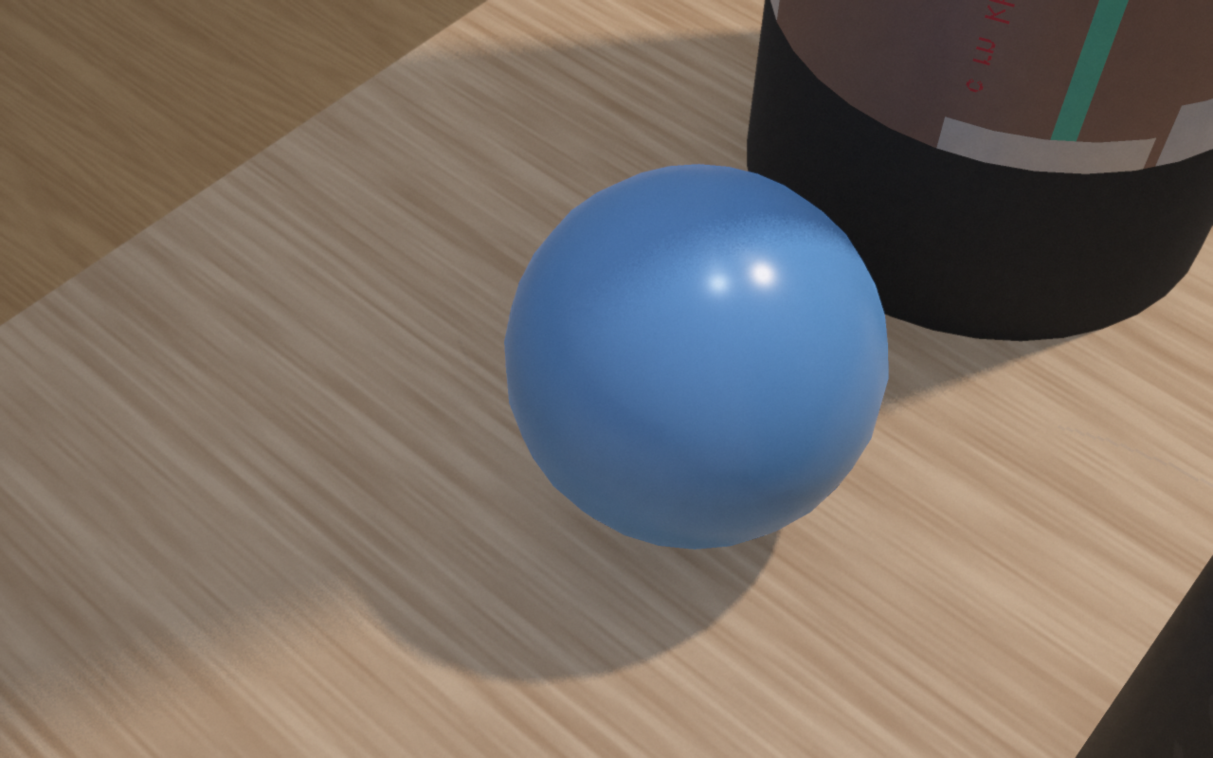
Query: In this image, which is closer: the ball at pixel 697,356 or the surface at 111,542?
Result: the ball at pixel 697,356
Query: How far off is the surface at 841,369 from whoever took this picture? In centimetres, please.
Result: 18.7 cm
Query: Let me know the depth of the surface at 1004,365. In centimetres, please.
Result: 24.4 cm
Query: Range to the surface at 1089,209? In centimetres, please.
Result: 22.3 cm
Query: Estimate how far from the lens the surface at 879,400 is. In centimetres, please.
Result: 19.8 cm
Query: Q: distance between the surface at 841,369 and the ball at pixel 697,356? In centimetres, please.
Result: 2.1 cm
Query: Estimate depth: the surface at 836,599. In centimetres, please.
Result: 21.6 cm
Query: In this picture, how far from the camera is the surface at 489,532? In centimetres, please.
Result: 22.2 cm
